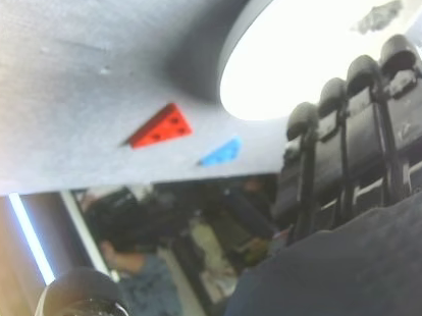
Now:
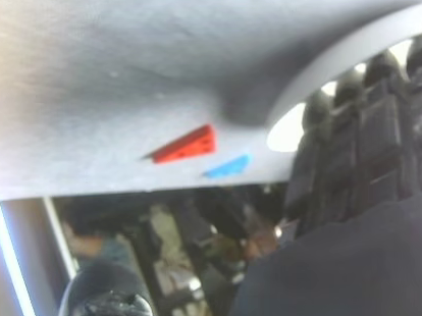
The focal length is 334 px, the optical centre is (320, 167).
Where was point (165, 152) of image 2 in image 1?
[139, 135]
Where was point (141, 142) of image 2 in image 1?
[110, 126]
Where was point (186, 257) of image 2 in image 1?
[228, 265]
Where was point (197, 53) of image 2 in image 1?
[118, 20]
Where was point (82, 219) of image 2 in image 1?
[122, 238]
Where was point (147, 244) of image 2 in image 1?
[191, 256]
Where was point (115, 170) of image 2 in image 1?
[100, 160]
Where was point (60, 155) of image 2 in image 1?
[35, 143]
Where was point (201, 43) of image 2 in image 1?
[116, 8]
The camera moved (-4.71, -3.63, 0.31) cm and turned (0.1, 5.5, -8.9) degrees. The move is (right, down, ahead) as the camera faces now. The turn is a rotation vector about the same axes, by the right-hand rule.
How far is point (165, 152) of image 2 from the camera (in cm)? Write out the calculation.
Match in image 1: (139, 135)
Lens distortion: small
With the camera's turn undone = (139, 135) rotated by (-0.1, -5.5, 8.9) degrees = (103, 102)
Parallax in x = 103 − 165 = -62 px
Pixels from centre = 103 − 320 = -217 px
Depth = (focal length × move right − pixels from centre × move ahead) / parallax = (334 × (-4.71) − (-217) × 0.31) / (-62) = (-1573.14 − (-67.27)) / (-62) = -1505.87 / (-62) = 24.3 cm
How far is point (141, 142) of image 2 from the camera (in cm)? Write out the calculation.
Match in image 1: (110, 126)
Lens distortion: small
With the camera's turn undone = (110, 126) rotated by (-0.1, -5.5, 8.9) degrees = (72, 87)
Parallax in x = 72 − 141 = -69 px
Pixels from centre = 72 − 320 = -248 px
Depth = (focal length × move right − pixels from centre × move ahead) / parallax = (334 × (-4.71) − (-248) × 0.31) / (-69) = (-1573.14 − (-76.88)) / (-69) = -1496.26 / (-69) = 21.7 cm
